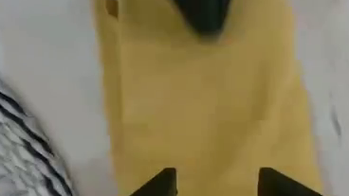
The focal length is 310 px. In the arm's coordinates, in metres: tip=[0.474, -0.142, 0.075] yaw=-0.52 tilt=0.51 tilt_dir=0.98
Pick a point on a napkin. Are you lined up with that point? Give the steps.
Napkin: at (205, 116)
Where the gripper would land: (201, 175)
Offset right in the image ≈ 0.002 m
Offset up in the image ≈ 0.036 m
Image right, in the arm's axes = (cos(yaw), sin(yaw)) = (cos(-0.52), sin(-0.52)) = (0.868, -0.497)
Image up, in the arm's axes = (-sin(yaw), cos(yaw)) = (0.497, 0.868)
Move = offset right · image right + offset up · image up = 0.002 · (0.868, -0.497) + 0.036 · (0.497, 0.868) = (0.020, 0.030) m
Goal = tip + move = (0.474, -0.142) + (0.020, 0.030) = (0.494, -0.112) m
Distance to move = √(0.020² + 0.030²) = 0.036 m
Lined up (within 0.02 m)? 0.036 ≥ 0.02, so no
